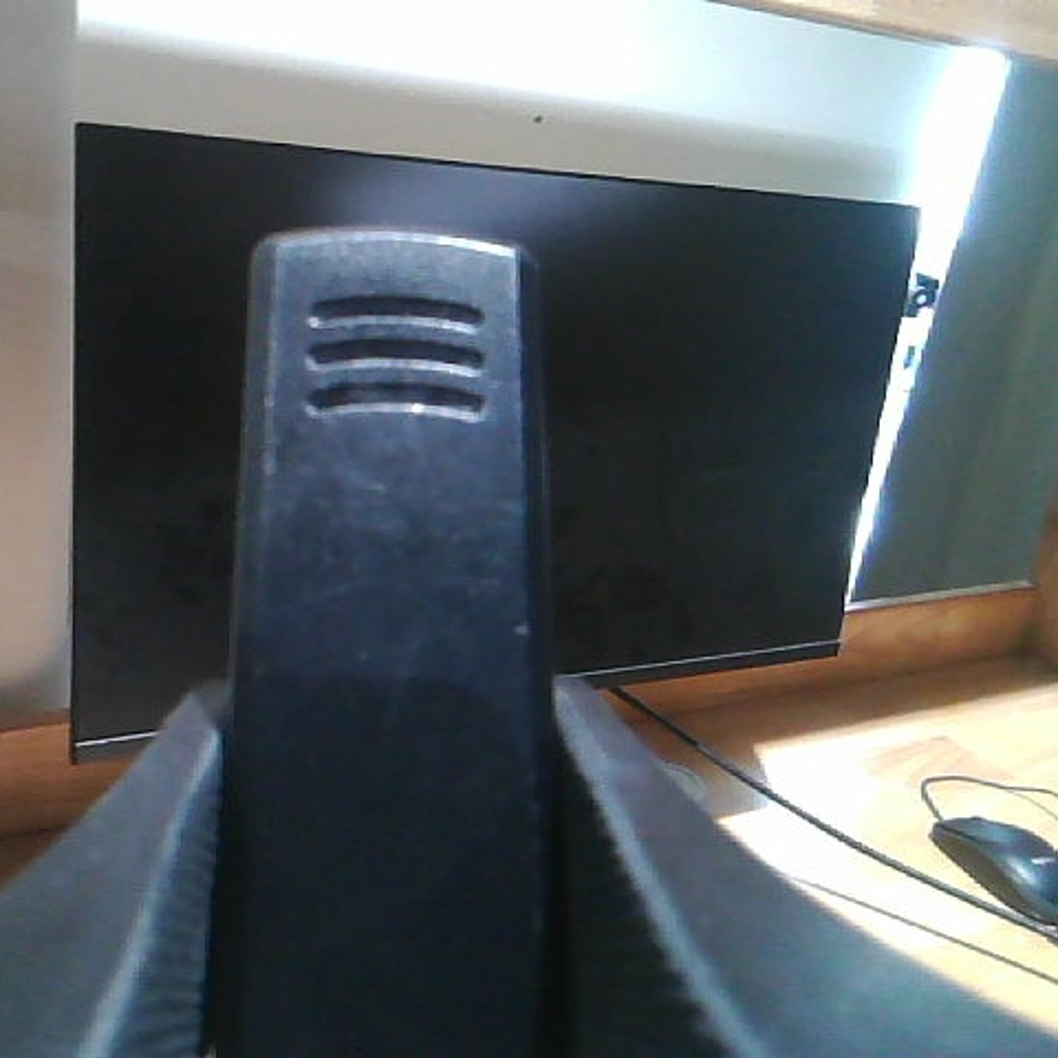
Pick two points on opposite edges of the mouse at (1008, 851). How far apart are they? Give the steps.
Physical size ≈ 5.4 cm
Opposite edges: (985, 887), (1024, 828)
Size in pixels = √((1024 − 985)² + (887 − 828)²) = 71 px
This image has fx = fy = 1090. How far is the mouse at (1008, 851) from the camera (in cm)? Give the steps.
Depth = focal length × physical size / size in pixels = 1090 × 5.4 / 71 = 82.9 cm
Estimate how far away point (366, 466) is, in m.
0.099
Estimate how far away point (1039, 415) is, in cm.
116.9
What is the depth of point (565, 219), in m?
0.594
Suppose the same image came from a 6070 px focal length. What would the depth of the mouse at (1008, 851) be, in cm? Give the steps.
Depth = focal length × physical size / size in pixels = 6070 × 5.4 / 71 = 461.7 cm
